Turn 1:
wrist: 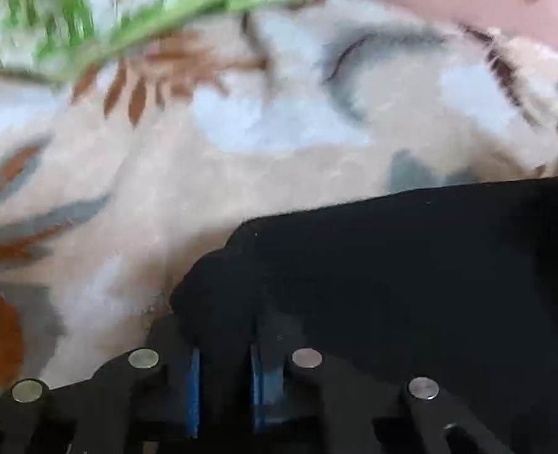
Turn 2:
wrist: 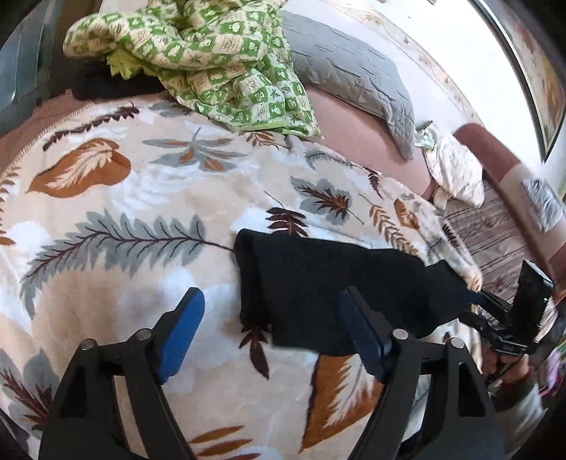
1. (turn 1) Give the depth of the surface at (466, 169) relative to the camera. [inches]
9.5 inches
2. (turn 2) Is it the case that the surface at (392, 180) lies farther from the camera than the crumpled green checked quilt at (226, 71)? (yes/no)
yes
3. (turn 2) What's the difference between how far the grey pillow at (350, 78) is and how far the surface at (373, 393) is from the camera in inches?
11.3 inches
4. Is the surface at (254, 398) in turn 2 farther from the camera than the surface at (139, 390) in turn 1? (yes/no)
yes
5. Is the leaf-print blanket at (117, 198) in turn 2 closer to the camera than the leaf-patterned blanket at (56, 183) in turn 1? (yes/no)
no
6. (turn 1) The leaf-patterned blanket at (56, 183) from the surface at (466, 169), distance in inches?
9.8 inches
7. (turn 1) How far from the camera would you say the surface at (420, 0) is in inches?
14.8 inches
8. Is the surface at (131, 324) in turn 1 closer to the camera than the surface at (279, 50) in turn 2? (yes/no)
yes
